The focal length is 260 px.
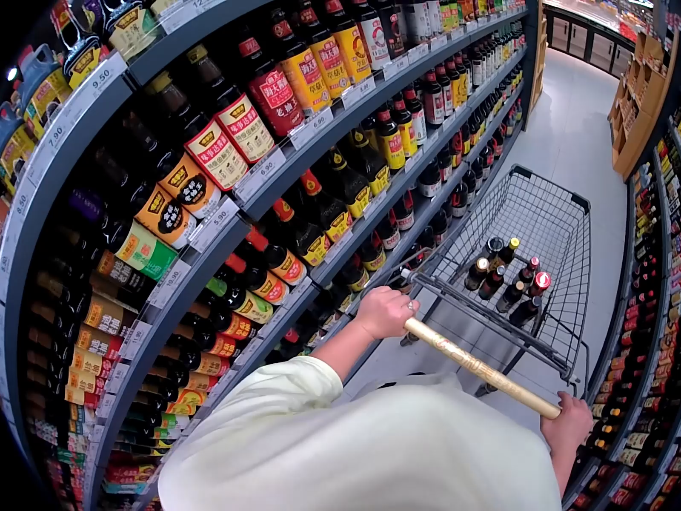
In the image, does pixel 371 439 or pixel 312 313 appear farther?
pixel 312 313

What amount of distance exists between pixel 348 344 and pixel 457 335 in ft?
3.345

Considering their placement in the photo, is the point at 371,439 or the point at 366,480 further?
the point at 371,439

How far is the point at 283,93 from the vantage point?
1.193ft

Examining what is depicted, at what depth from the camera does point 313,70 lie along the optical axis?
36.5 cm

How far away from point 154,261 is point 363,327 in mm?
379

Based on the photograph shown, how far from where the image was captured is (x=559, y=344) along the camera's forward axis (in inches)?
19.84

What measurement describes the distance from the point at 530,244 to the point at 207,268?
3.797 feet

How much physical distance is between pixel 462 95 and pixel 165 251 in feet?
3.485

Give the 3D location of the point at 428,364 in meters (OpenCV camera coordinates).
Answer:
(0.451, 0.581, 1.235)

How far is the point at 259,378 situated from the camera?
11.94 inches

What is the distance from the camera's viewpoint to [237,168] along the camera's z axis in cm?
38.6

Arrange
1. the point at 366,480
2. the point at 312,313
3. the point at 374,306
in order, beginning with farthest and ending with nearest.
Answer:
the point at 312,313, the point at 374,306, the point at 366,480

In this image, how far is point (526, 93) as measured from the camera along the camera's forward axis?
1.571 m

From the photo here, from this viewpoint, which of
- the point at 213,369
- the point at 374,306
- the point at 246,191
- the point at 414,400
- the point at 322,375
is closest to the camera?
the point at 414,400

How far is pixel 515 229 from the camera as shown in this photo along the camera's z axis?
0.956m

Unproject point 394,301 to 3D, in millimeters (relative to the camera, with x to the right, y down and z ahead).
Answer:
(92, 79, 439)

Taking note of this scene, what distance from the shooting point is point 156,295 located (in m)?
0.356

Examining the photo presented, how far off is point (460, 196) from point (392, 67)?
3.277 feet

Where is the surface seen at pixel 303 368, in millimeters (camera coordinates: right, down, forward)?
(-58, 167, 360)

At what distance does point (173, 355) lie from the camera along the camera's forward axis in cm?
48.9

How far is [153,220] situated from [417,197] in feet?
3.332

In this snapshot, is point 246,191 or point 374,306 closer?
point 246,191
